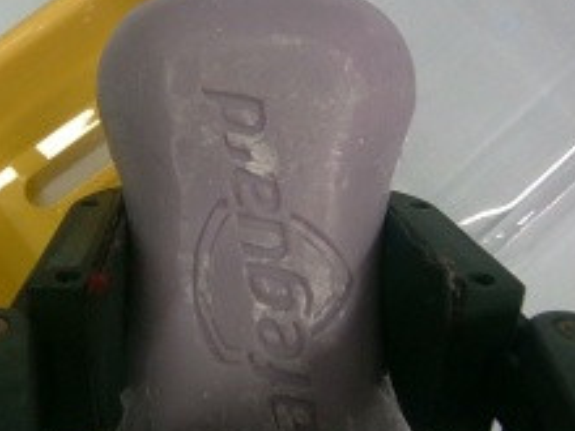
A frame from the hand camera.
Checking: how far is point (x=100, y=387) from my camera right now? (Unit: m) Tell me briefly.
About 0.069 m.
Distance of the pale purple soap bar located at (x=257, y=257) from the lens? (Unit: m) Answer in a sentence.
The depth is 0.073 m.
